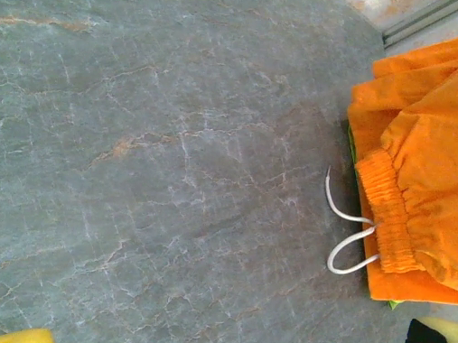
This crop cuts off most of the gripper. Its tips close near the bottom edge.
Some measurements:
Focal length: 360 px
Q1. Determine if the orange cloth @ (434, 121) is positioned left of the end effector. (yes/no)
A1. no

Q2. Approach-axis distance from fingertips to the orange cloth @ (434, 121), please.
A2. The orange cloth @ (434, 121) is 32.7 centimeters ahead.

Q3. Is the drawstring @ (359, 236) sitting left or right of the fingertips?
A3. Right.

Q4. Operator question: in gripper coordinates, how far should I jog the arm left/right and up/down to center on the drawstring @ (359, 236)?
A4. It's 16.8 centimeters right and 16.1 centimeters down.

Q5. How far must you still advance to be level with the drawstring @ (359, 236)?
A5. Approx. 32.6 centimeters.

